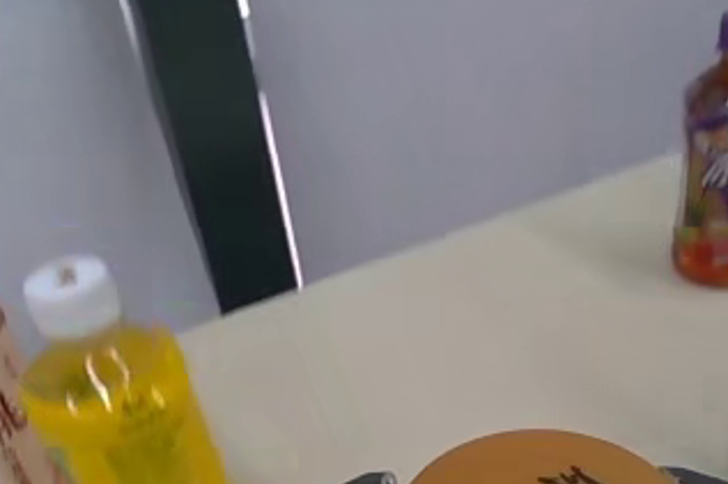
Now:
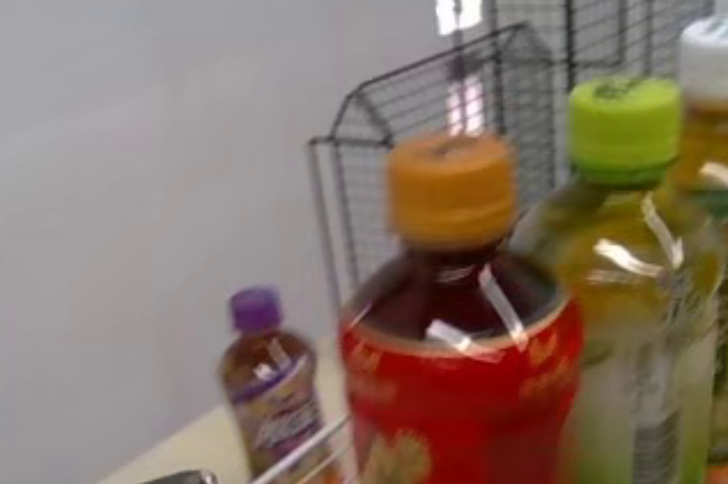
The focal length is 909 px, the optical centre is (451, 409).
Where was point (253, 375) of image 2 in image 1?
[723, 103]
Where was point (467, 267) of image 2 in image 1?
out of view
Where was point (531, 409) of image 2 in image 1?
out of view
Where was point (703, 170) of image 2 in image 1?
out of view
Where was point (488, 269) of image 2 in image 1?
out of view
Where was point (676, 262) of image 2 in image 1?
out of view
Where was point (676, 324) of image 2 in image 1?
out of view
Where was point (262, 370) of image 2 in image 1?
out of view
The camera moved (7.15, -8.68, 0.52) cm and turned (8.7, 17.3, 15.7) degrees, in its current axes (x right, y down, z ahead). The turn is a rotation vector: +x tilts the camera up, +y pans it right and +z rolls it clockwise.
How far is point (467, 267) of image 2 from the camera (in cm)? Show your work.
In image 1: out of view, so can't triangulate
Depth ≈ 22.1 cm
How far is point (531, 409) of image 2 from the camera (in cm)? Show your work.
In image 1: out of view, so can't triangulate
Depth ≈ 21.5 cm
